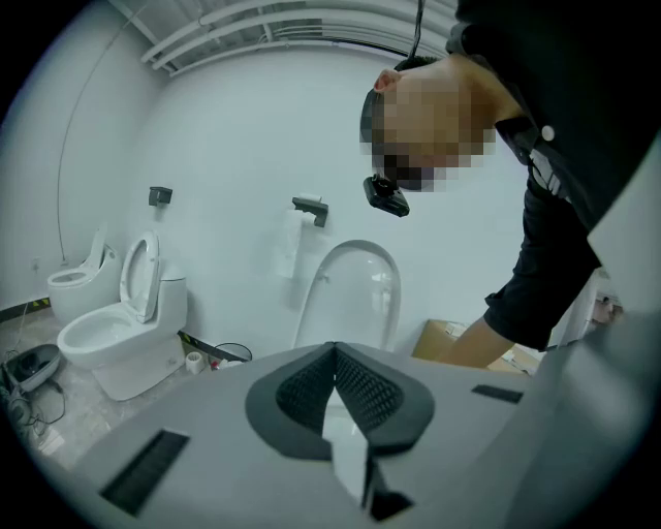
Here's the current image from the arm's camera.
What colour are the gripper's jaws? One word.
Black
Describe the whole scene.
A wide-angle view shows a white-walled room with several white toilets, their lids up, and a roll of paper on the wall. A person in dark clothing with a device strapped to their head leans in from the right. Dark gripper jaws point into the scene from the bottom.
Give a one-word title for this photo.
Toilets
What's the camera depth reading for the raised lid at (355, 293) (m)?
About 0.591 m
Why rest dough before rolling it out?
Resting relaxes the gluten, so the dough rolls out more easily without springing back.
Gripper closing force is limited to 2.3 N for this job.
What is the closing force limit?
2.3 N
